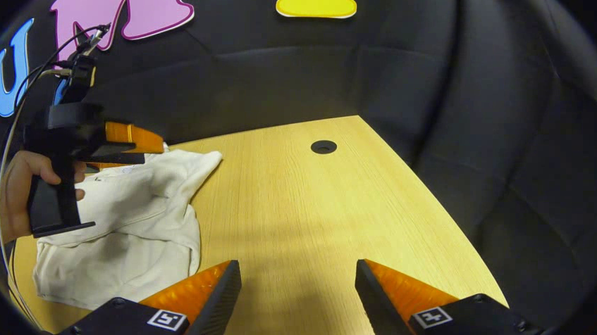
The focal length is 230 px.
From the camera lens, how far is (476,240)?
0.51 meters

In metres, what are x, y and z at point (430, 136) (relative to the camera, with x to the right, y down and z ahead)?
(0.372, -0.098, 0.555)

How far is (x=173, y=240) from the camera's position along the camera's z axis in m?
0.29

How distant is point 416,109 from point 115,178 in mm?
816

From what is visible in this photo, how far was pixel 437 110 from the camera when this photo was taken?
0.51 metres

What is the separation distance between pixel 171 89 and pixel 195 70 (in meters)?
0.08

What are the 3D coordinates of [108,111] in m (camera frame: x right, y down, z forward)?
(-0.472, -0.160, 0.397)

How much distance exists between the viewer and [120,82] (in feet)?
1.16

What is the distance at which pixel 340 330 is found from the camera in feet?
0.59

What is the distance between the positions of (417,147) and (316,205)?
0.43 metres

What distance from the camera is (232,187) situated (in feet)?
1.30

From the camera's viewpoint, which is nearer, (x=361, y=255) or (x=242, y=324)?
(x=242, y=324)

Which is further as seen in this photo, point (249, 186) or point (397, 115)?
point (397, 115)

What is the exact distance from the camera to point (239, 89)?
1.525 ft

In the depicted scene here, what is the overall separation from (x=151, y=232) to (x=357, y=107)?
0.57 metres

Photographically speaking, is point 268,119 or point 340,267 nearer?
point 340,267

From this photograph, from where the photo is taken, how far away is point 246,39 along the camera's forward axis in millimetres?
372

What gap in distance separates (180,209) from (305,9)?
47.9 centimetres

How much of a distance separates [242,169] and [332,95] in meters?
0.30

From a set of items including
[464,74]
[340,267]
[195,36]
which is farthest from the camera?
[464,74]

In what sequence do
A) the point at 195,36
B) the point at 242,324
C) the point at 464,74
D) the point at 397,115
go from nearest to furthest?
1. the point at 242,324
2. the point at 195,36
3. the point at 464,74
4. the point at 397,115

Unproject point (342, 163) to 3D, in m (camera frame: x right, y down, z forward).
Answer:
(0.085, -0.008, 0.426)

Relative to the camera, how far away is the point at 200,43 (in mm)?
352
